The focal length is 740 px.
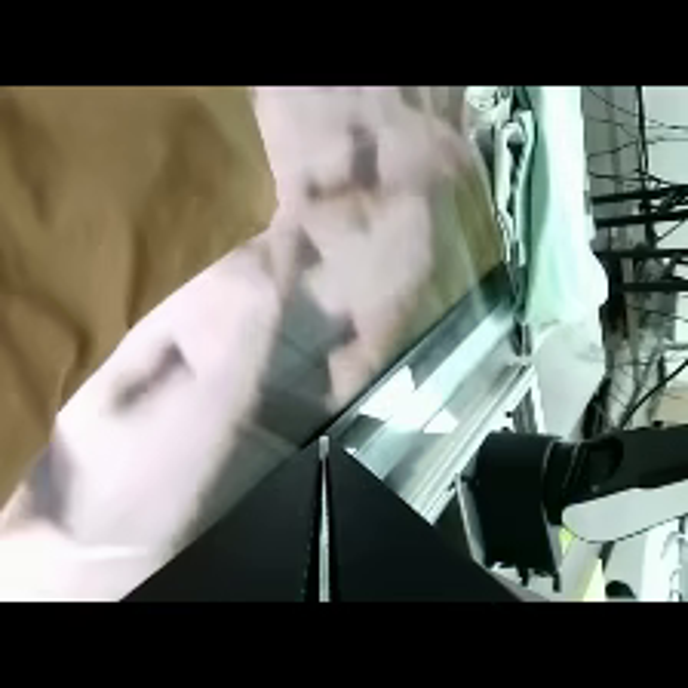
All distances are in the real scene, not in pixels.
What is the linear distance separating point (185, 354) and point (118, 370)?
0.051 m

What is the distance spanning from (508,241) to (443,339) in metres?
0.171

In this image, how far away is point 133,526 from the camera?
0.417 meters

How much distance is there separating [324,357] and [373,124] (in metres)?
0.205

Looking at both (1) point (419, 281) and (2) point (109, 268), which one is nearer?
(2) point (109, 268)

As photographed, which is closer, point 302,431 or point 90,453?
point 90,453

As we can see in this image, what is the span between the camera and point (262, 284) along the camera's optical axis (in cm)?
50.4

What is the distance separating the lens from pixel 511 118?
31.46 inches

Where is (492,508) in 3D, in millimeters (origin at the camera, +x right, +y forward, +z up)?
(173, 741, -153)

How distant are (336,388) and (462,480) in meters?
0.216

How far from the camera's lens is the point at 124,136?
0.392m

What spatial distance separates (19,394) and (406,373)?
15.40 inches

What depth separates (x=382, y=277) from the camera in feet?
2.083

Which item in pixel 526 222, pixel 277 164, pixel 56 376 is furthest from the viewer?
pixel 526 222

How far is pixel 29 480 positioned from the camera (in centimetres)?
36.1

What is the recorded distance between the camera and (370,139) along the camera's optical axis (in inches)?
24.01

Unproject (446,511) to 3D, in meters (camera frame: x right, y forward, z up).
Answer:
(0.122, 0.714, -0.150)

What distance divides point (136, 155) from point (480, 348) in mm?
495

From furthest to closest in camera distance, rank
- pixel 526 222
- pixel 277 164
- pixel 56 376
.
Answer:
pixel 526 222 > pixel 277 164 > pixel 56 376

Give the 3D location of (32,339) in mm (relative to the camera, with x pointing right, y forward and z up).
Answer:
(-140, 359, 8)

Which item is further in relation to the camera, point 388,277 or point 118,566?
point 388,277

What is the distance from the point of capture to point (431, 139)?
0.699 meters

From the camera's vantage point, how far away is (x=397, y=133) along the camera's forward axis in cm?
64.6
